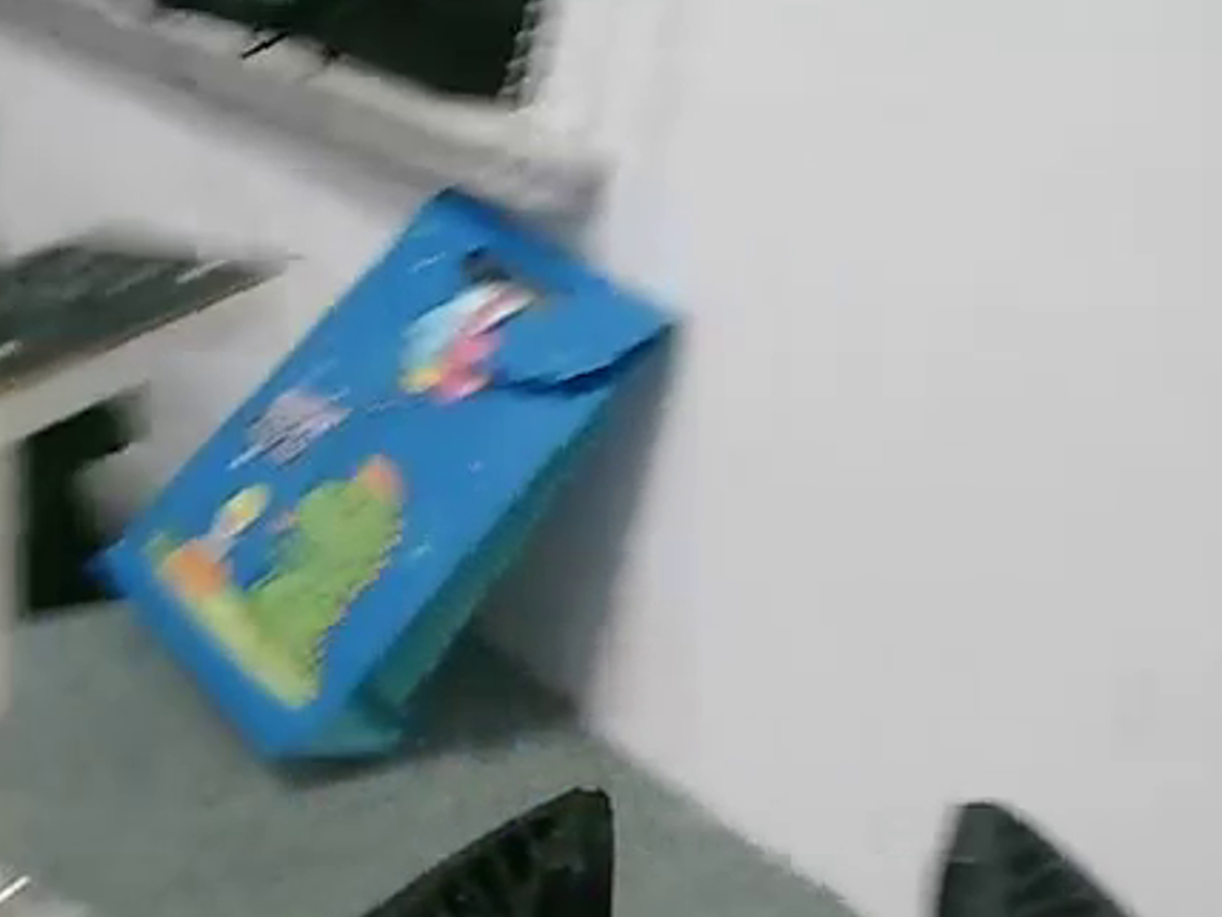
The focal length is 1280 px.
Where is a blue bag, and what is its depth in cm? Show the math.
Position in the image: (315, 558)
Endpoints: (210, 692), (593, 272)
Apparent size = √((593 − 210)² + (692 − 272)²) = 568 px
Physical size ≈ 29.3 cm
Distance from the camera = focal length × physical size / apparent size = 1280 × 29.3 / 568 = 66.0 cm
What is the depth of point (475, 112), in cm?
80.6
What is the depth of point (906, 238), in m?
0.561
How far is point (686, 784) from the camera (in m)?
0.642
